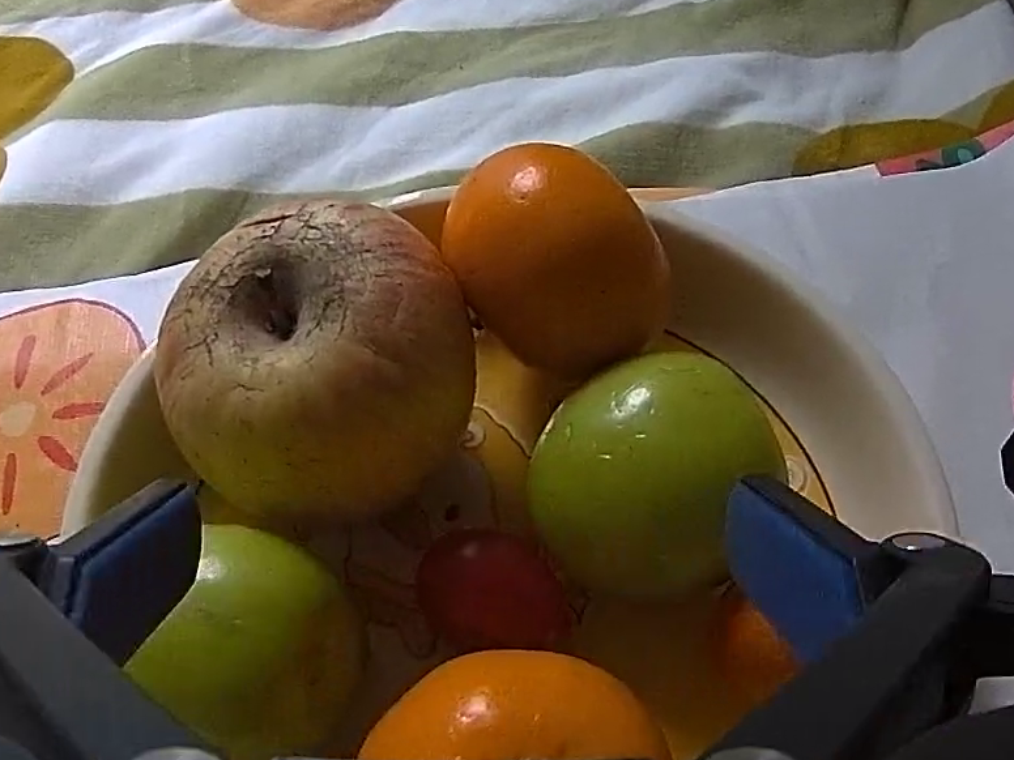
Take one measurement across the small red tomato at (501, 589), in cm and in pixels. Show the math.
Real span ~ 3.1 cm
Edges: (416, 589), (565, 589)
Span in pixels = 565 - 416 = 149 px
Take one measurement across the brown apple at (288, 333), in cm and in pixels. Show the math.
Real span ~ 6.8 cm
Edges: (208, 253), (428, 473)
Span in pixels = sqrt((428 - 208)**2 + (473 - 253)**2) = 311 px
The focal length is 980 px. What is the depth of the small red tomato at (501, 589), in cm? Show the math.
Distance = focal length * real span / span in pixels = 980 * 3.1 / 149 = 20.4 cm
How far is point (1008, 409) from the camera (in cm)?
24.8
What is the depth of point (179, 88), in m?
0.614
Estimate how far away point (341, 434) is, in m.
0.192
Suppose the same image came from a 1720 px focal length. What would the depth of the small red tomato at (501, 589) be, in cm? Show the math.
Distance = focal length * real span / span in pixels = 1720 * 3.1 / 149 = 35.8 cm
